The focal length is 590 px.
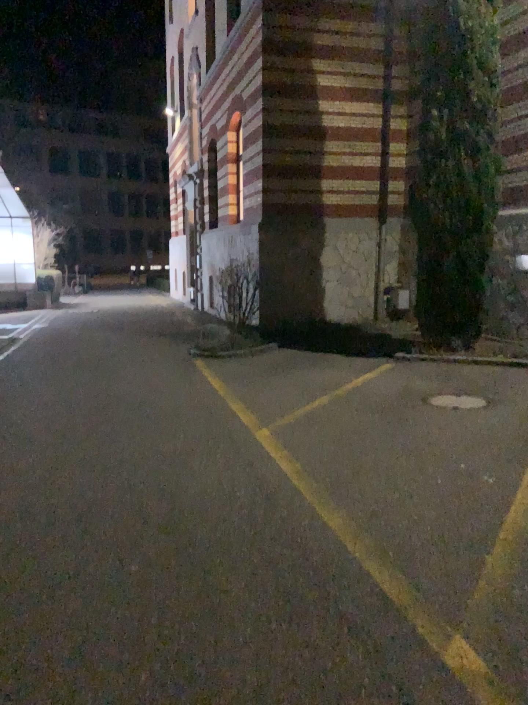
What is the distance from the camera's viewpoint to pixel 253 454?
4680mm

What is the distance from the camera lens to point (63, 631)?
8.20 ft

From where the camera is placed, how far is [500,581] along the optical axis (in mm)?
2777

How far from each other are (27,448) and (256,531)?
2.46 metres

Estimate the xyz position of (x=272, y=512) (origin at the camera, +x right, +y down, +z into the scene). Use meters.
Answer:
(0.06, 1.04, 3.63)

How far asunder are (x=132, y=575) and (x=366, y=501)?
5.11 feet

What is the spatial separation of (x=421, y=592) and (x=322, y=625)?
0.53 m

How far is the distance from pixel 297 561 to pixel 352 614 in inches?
20.2

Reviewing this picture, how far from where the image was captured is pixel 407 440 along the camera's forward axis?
4918mm

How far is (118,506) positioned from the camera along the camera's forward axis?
3.76 metres

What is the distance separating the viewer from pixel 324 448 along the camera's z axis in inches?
188

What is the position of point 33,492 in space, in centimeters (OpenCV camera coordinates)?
(-158, 101, 402)

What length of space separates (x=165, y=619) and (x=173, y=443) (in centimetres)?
246

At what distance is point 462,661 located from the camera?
223 cm

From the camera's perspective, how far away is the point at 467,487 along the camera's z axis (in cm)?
390

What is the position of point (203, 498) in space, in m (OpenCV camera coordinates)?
(-0.39, 1.01, 3.86)

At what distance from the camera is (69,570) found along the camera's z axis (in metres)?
2.99
